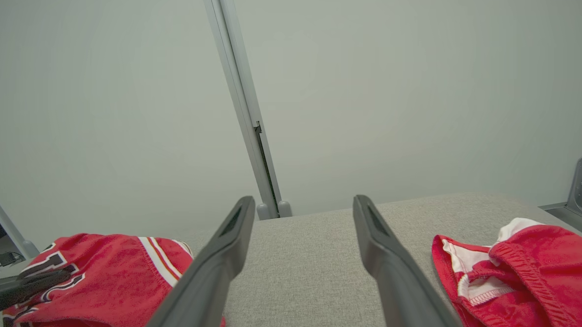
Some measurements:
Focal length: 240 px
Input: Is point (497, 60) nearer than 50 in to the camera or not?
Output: yes
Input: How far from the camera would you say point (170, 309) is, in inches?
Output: Measured from the camera, point (170, 309) is 2.2 in away.
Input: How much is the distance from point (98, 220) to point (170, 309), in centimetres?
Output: A string stretched from point (98, 220) to point (170, 309) would measure 103.1 cm.
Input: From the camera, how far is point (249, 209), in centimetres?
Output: Relative to the camera, point (249, 209) sits at a depth of 9.7 cm.
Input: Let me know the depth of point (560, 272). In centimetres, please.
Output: Looking through the camera, point (560, 272) is about 17.7 cm away.
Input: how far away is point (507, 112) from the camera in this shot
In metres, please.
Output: The estimated depth of point (507, 112) from the camera is 0.633 m.
